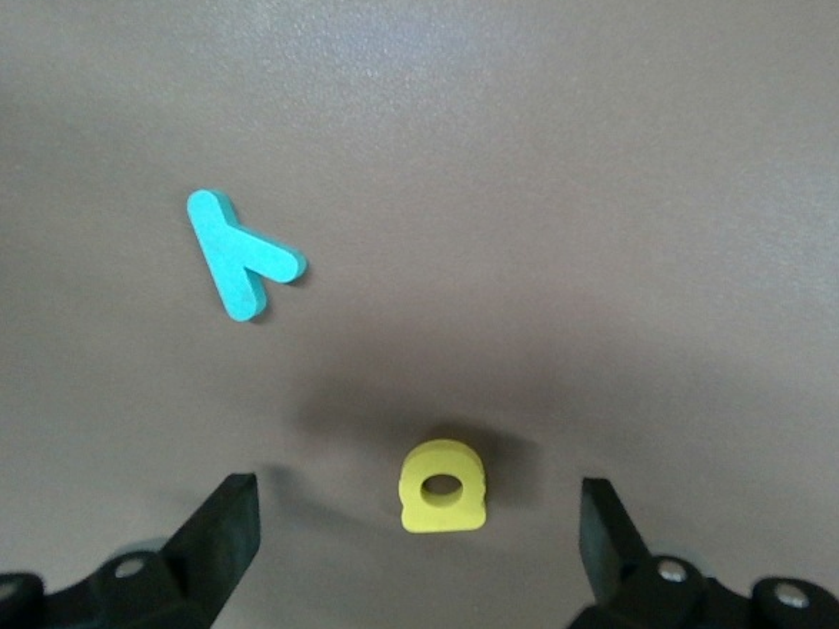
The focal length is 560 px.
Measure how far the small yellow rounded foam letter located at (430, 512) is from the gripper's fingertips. 0.008 m
